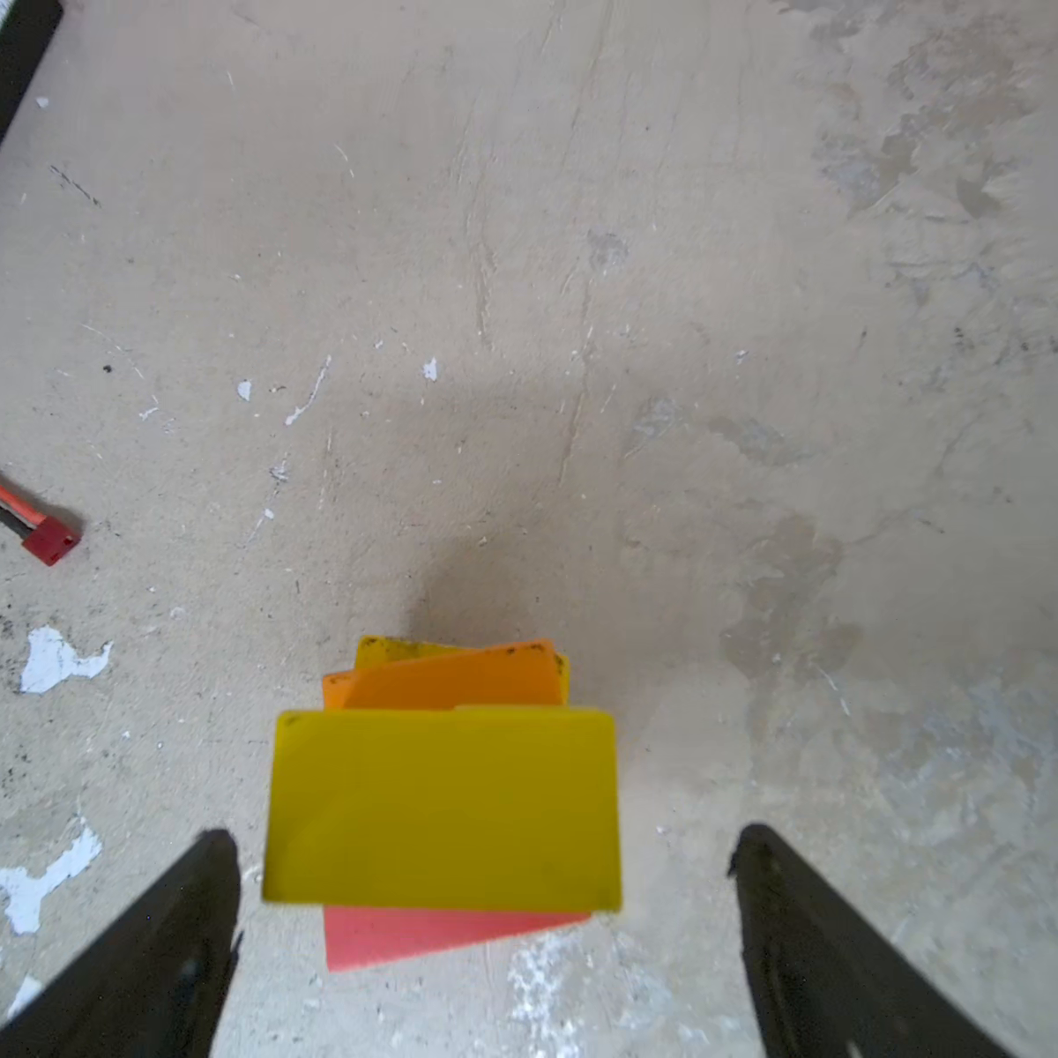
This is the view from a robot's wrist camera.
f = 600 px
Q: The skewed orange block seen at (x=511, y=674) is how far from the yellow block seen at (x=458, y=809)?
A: 51 mm
